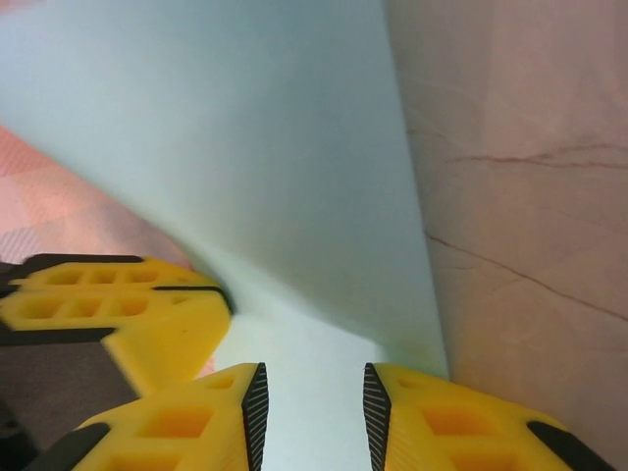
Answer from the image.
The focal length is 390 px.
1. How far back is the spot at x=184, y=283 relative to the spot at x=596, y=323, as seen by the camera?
around 7 cm
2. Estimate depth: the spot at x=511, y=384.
around 7 cm
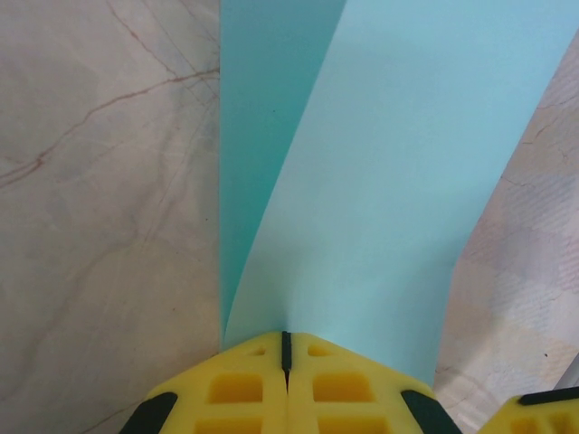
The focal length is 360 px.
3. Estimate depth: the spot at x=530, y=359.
around 25 cm
